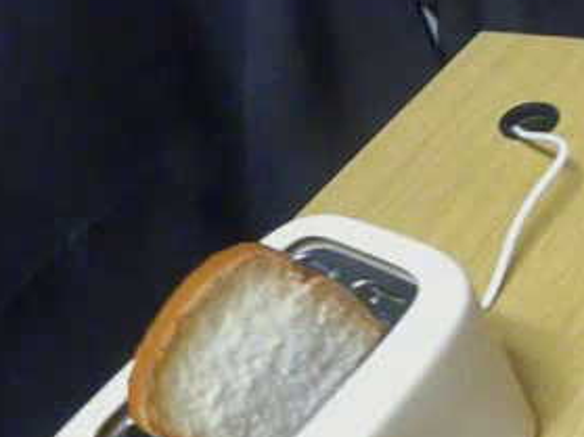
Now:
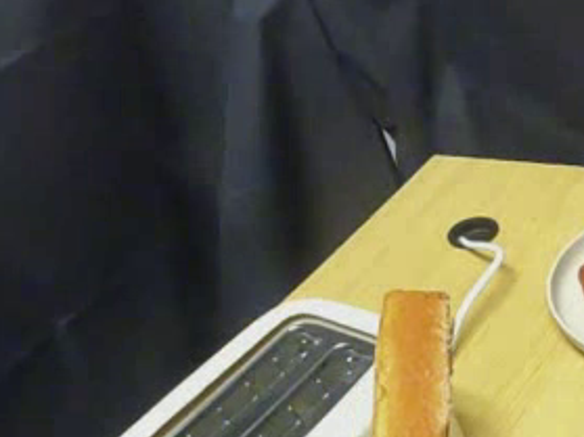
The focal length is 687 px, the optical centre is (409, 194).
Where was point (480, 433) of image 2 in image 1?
[541, 379]
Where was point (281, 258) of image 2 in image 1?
[316, 143]
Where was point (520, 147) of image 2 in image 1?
[579, 23]
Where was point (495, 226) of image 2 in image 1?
[555, 114]
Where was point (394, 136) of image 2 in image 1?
[435, 13]
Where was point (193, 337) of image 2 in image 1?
[220, 247]
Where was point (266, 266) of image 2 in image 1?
[300, 152]
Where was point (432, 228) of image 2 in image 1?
[480, 116]
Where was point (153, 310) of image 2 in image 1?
[174, 219]
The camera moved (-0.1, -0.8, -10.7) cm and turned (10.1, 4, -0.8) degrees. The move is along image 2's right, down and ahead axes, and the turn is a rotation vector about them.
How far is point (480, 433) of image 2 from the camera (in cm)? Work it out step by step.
Same point in image 1: (541, 379)
Lens distortion: too large to triangulate
Depth: about 48.0 cm
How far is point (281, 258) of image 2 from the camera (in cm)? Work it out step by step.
Same point in image 1: (316, 143)
Lens distortion: too large to triangulate
Depth: about 108.3 cm
